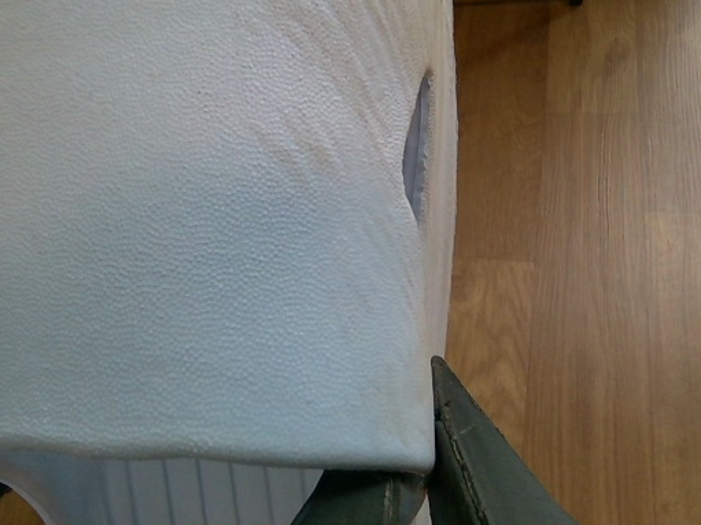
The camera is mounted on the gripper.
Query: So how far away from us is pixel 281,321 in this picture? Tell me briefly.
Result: Looking through the camera, pixel 281,321 is about 6.5 cm away.
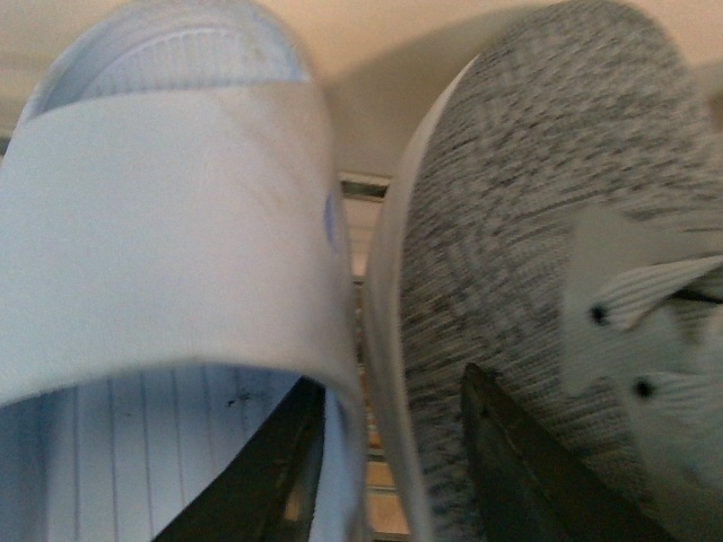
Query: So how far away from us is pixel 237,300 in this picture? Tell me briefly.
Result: Looking through the camera, pixel 237,300 is about 7.4 cm away.
